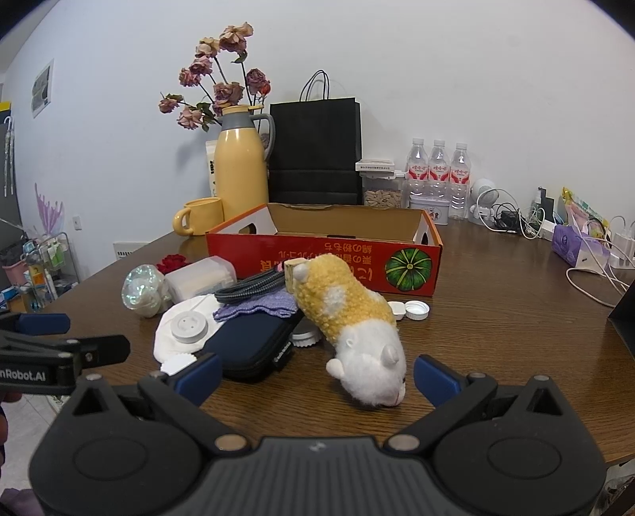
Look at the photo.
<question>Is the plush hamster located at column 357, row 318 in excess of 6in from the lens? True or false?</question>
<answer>True.</answer>
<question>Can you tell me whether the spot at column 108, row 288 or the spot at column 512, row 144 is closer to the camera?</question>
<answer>The spot at column 108, row 288.</answer>
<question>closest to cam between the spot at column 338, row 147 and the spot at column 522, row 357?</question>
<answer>The spot at column 522, row 357.</answer>
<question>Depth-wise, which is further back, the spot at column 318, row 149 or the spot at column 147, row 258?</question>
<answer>The spot at column 318, row 149.</answer>
